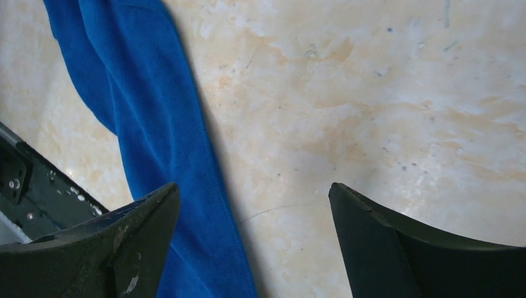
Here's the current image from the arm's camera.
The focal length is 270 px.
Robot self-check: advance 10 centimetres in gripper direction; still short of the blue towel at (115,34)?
yes
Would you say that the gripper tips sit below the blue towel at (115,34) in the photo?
yes
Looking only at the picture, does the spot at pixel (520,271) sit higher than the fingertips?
no
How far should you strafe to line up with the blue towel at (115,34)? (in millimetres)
left by 153 millimetres
